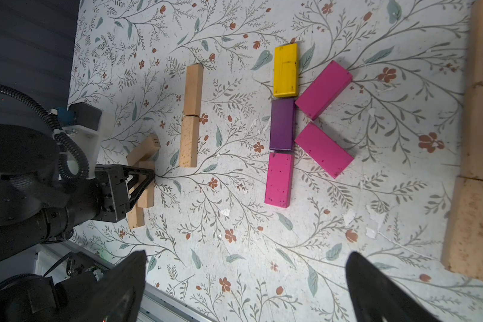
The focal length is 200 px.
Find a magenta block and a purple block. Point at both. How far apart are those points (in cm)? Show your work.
Magenta block: pixel (277, 179), depth ~ 24.7 cm
Purple block: pixel (282, 124), depth ~ 25.0 cm
Difference in the image plane ~ 6.3 cm
Depth difference = 25.0 - 24.7 = 0.3 cm
Straight-line distance = sqrt(difference in the image plane**2 + depth difference**2) = sqrt(6.3**2 + 0.3**2) = 6.3 cm
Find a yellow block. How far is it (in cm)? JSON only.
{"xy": [285, 70], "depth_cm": 25.3}
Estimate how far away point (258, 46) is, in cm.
29.0
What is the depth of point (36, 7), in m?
0.521
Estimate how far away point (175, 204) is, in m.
0.337
